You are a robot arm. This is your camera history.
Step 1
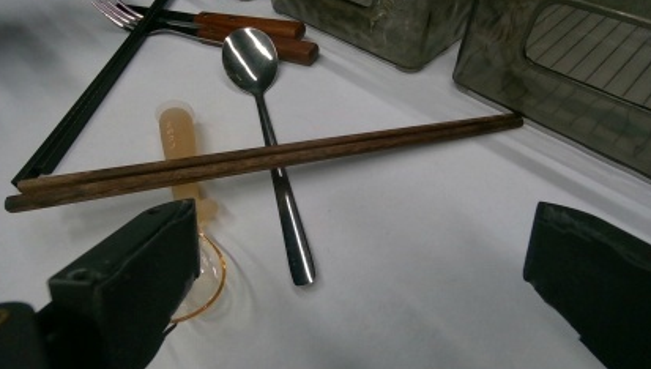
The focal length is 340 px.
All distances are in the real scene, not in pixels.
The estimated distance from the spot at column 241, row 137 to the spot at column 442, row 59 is 14.0 cm.
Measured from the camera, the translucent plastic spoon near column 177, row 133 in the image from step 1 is 18.5 cm away.
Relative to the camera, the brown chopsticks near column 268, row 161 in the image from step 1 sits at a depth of 16.2 cm.
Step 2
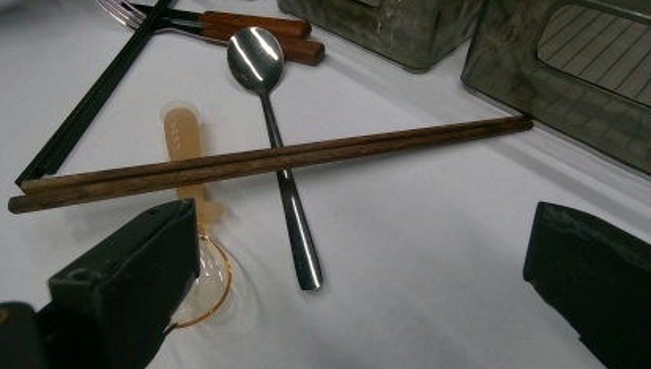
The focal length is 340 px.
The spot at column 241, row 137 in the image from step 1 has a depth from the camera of 19.5 cm.
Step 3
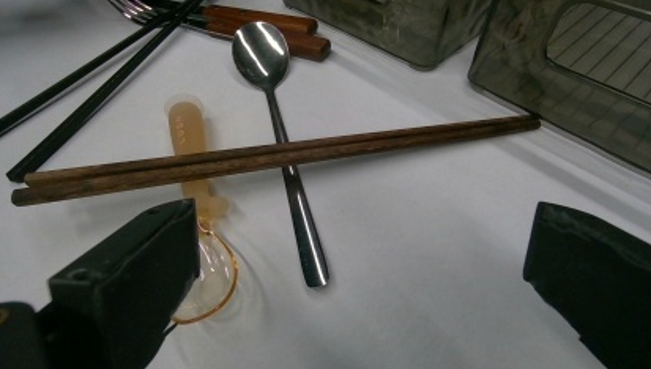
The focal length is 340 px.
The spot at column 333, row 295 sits 13.4 cm from the camera.
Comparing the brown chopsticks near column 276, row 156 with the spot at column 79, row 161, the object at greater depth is the spot at column 79, row 161.
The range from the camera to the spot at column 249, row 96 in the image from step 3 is 21.1 cm.
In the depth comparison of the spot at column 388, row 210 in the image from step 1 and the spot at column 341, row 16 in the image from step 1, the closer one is the spot at column 388, row 210 in the image from step 1.
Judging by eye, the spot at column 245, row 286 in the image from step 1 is 14.2 cm from the camera.
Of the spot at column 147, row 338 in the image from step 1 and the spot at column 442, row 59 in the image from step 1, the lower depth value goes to the spot at column 147, row 338 in the image from step 1.
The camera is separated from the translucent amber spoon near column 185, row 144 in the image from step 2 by 17.9 cm.
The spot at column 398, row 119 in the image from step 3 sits 19.1 cm from the camera.
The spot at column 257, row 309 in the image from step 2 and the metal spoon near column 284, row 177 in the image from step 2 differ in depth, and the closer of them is the spot at column 257, row 309 in the image from step 2.
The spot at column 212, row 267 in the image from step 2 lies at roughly 14.5 cm from the camera.
